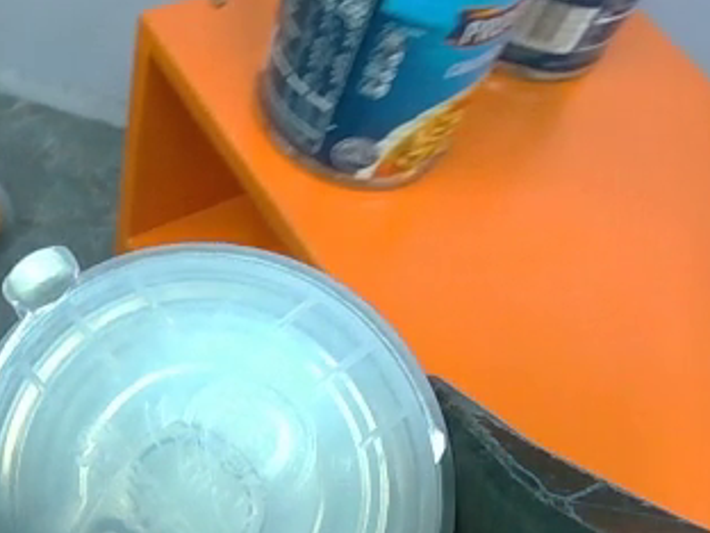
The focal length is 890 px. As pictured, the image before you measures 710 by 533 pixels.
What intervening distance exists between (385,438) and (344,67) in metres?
0.22

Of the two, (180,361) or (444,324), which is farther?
(444,324)

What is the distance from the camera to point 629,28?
46.8 centimetres

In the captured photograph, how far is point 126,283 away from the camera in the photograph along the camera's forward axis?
0.390 feet

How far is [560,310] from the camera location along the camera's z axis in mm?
356

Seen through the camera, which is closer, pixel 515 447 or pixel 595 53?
pixel 515 447

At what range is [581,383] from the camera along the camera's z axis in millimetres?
340

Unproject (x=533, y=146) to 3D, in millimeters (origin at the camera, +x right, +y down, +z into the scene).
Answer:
(75, -51, 402)

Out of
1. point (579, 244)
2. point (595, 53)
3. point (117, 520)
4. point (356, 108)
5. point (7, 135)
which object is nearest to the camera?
point (117, 520)

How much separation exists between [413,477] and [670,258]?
0.972 ft

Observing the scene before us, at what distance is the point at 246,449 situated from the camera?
115 millimetres

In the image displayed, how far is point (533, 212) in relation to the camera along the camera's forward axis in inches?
15.00

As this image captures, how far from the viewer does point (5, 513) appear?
0.11m

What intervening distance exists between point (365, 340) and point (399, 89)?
20.6 cm

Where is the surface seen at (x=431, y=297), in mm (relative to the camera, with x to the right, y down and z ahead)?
(28, 12, 343)

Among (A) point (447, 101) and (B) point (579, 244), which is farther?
(B) point (579, 244)

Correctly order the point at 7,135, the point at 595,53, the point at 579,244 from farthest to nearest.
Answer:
the point at 7,135, the point at 595,53, the point at 579,244

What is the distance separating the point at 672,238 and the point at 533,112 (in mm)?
80

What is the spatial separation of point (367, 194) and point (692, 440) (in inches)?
5.91

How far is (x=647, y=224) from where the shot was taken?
395 mm

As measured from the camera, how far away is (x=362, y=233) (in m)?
0.35

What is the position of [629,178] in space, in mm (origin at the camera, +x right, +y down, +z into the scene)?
(116, -37, 407)

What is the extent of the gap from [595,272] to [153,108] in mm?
213
